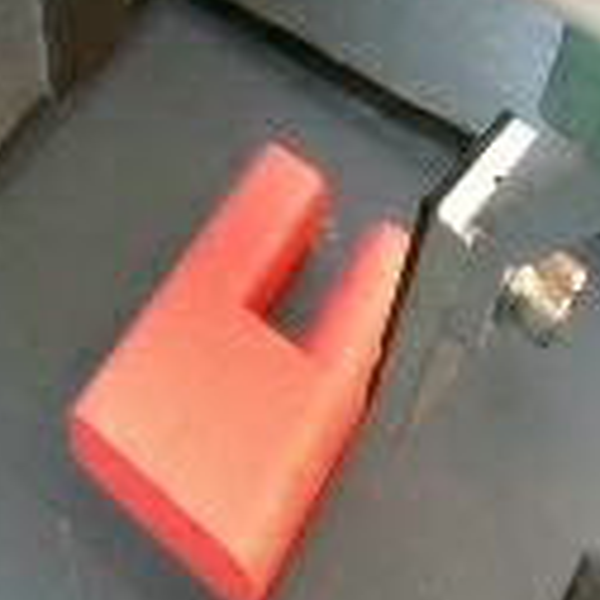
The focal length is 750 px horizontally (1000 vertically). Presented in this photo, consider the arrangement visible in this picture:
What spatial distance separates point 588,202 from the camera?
0.341 feet

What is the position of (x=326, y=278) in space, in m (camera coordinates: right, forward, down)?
(0.008, 0.260, -0.005)

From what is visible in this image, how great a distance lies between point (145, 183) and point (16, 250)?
1.97 inches

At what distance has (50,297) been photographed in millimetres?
237

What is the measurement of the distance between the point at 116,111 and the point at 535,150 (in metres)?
0.202

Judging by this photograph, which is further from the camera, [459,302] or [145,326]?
[145,326]

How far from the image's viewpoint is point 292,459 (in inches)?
7.76

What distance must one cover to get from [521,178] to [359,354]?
4.30 inches

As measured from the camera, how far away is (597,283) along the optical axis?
0.278 meters

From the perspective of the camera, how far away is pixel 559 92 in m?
0.107

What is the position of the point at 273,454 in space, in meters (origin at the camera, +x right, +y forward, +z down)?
(-0.007, 0.196, 0.031)

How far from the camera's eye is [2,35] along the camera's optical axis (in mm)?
257

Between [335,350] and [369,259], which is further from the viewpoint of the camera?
[369,259]

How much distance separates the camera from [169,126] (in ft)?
0.930

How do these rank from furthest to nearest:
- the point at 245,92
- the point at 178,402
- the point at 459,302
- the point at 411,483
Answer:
the point at 245,92 > the point at 411,483 > the point at 178,402 > the point at 459,302

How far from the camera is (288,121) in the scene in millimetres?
295

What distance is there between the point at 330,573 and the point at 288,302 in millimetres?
72

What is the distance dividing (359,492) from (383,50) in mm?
136

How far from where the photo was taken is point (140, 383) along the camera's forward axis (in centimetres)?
19.9

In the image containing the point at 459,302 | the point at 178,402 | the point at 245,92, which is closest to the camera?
the point at 459,302

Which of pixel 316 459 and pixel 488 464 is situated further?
pixel 488 464

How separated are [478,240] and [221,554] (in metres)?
0.098

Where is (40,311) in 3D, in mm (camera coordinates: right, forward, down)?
(-84, 234, 3)
